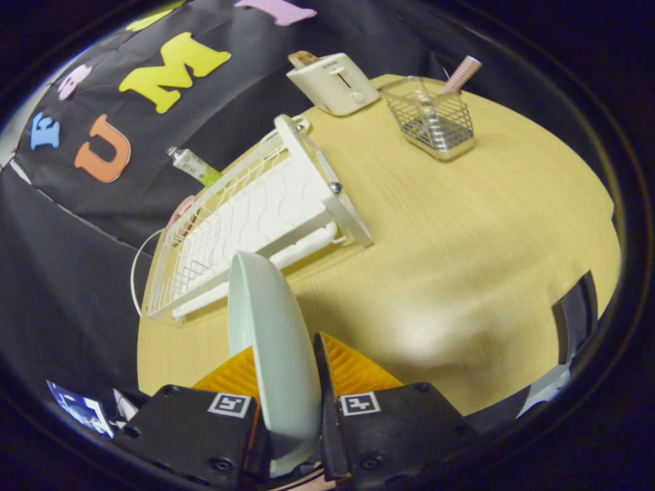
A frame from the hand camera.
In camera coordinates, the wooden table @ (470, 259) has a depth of 0.145 m.
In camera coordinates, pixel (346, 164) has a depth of 0.297 m.
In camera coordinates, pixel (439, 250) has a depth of 0.164 m.
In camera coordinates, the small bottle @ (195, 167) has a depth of 0.453 m.
